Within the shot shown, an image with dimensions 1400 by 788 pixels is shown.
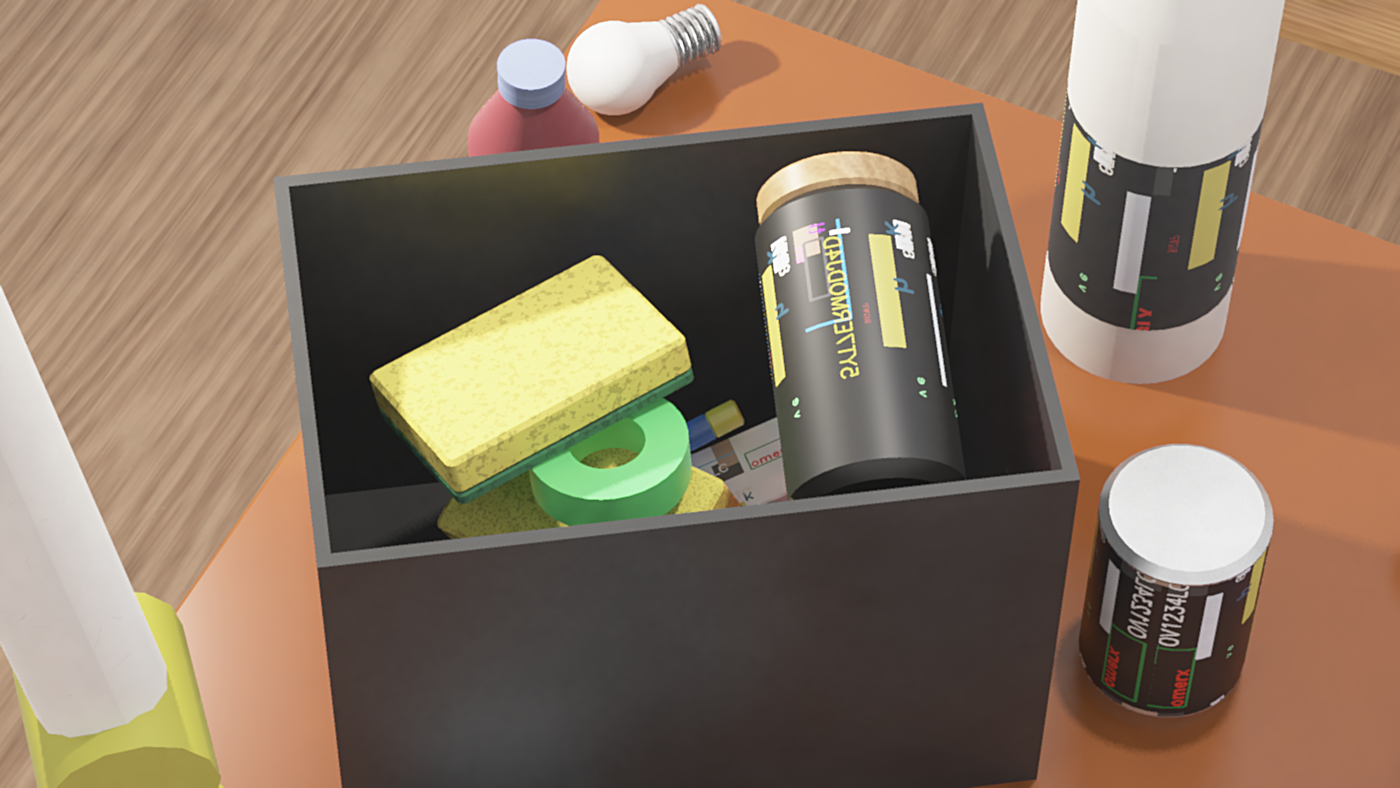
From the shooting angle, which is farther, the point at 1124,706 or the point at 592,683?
the point at 1124,706

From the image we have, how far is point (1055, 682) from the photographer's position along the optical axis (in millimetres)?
1784

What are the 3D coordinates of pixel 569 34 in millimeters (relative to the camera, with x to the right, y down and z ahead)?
(-106, -293, 3278)

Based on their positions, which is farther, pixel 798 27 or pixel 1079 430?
pixel 798 27

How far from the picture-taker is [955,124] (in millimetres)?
1699

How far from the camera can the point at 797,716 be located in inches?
66.29

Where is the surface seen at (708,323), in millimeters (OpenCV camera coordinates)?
(4, -31, 1781)

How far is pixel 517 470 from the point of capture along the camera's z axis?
1.643 meters

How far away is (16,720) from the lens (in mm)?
2867

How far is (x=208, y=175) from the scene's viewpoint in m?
3.182

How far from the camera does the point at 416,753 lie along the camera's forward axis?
1.663m

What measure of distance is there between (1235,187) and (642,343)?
1.003 feet

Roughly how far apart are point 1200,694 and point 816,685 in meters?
0.193

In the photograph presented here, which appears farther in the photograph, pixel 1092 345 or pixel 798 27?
pixel 798 27

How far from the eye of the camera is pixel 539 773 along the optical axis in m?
1.689

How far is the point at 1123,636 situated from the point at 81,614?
0.473 meters

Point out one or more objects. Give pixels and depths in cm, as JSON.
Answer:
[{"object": "can", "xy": [1174, 579], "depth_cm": 168.8}, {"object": "sponge", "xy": [531, 378], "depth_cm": 165.2}]

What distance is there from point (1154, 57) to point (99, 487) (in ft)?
4.753
